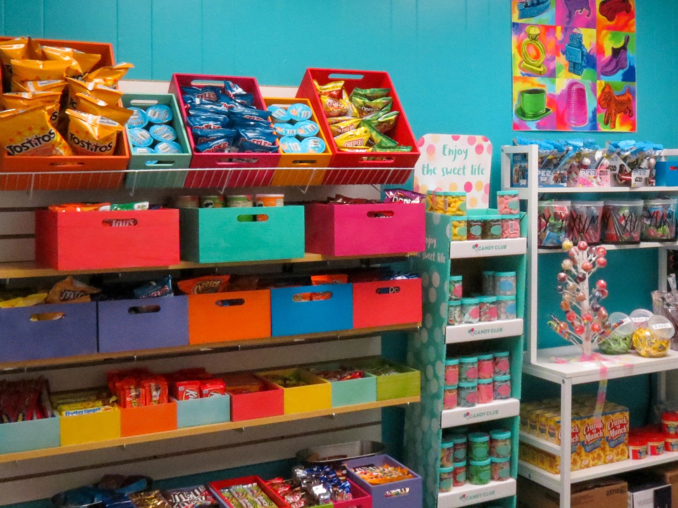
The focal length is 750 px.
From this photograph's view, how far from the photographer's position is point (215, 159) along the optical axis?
2607mm

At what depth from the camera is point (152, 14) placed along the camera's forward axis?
2.92m

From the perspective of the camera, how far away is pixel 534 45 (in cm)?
377

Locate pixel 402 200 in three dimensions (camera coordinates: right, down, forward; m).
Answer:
(0.26, -0.22, 3.08)

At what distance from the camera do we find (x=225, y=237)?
2.62m

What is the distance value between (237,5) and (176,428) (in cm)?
168

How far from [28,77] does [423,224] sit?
1523mm

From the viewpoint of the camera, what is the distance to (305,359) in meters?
3.26

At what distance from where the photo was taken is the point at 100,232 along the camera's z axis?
7.89ft

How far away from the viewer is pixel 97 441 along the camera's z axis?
8.29 feet

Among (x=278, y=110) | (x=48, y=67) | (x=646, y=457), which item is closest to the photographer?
(x=48, y=67)

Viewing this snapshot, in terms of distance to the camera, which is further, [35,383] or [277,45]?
[277,45]

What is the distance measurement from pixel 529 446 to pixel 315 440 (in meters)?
1.06

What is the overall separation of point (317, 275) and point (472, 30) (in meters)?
1.49

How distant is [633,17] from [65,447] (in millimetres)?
3495

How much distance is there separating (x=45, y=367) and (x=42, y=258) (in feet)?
1.46

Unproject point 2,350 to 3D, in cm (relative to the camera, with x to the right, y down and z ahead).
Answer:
(-107, 31, 238)

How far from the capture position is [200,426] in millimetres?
2700

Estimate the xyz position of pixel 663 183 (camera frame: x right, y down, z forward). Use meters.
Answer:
(1.64, -0.36, 3.84)

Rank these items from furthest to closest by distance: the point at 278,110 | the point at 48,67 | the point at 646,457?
1. the point at 646,457
2. the point at 278,110
3. the point at 48,67

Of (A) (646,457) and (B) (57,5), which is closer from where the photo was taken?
(B) (57,5)

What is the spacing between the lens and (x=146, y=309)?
2.69 meters

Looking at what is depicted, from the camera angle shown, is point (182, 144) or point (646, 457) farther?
point (646, 457)
